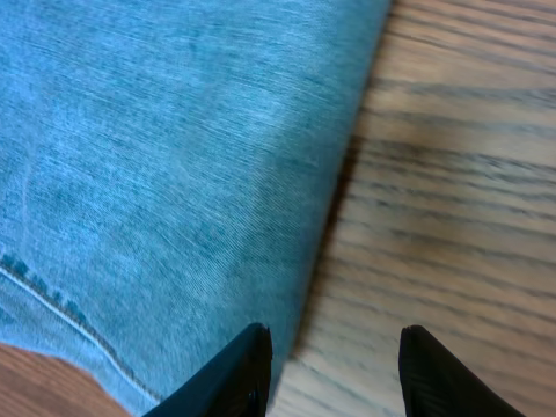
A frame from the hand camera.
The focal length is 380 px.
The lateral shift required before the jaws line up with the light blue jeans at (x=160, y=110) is 0.070 m left.
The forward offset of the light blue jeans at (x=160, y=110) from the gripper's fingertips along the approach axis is 0.080 m.
